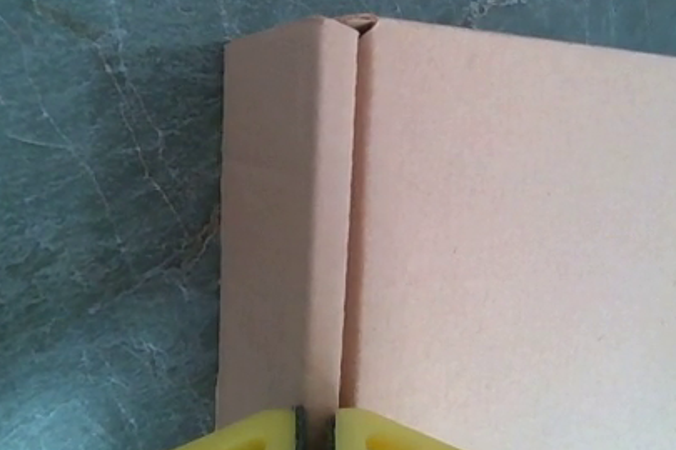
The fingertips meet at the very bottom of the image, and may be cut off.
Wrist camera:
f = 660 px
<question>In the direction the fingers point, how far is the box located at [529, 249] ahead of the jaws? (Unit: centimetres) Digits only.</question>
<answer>2.8</answer>
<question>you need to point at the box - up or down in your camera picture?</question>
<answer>up</answer>
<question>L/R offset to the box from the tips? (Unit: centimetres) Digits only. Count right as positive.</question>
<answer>3.7</answer>
